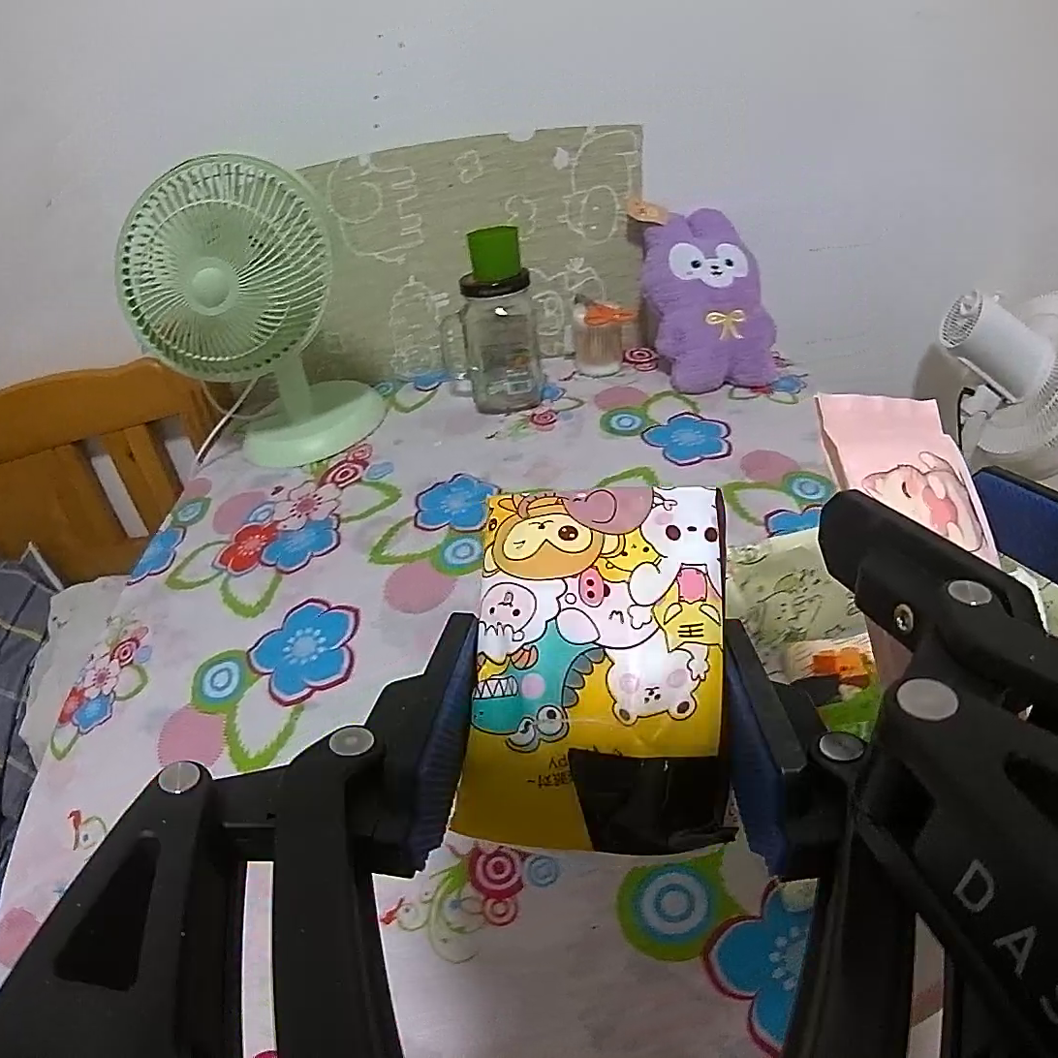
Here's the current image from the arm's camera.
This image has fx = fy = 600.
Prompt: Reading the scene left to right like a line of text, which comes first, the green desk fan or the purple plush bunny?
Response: The green desk fan.

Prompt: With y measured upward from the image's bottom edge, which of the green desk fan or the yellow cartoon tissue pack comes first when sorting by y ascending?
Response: The yellow cartoon tissue pack.

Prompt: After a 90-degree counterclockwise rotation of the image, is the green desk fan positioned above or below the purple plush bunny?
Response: Below.

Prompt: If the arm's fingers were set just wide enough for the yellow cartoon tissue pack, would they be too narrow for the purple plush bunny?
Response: Yes.

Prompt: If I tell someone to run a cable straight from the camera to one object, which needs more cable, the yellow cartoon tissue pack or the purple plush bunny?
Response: The purple plush bunny.

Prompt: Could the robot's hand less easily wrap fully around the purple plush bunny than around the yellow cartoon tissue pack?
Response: Yes.

